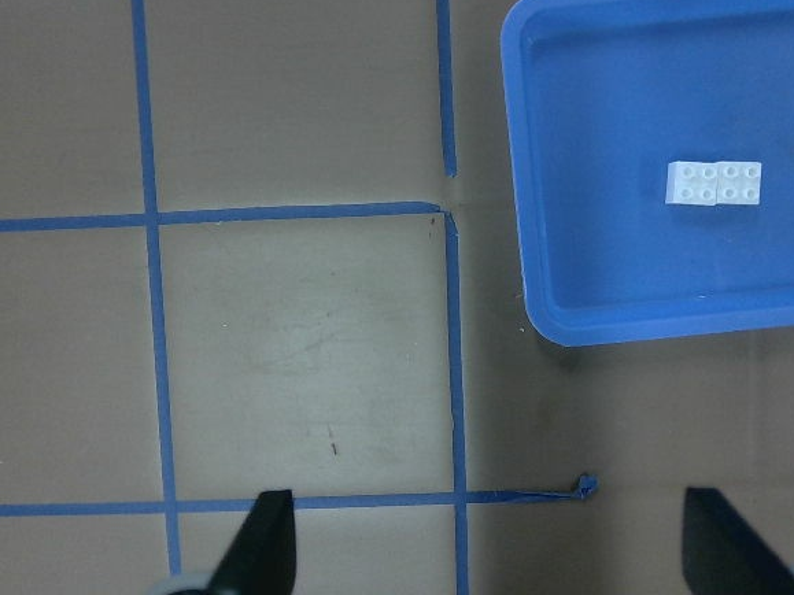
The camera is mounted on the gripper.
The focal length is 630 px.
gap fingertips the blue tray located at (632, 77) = 42cm
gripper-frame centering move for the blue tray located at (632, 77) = right by 14cm / up by 17cm
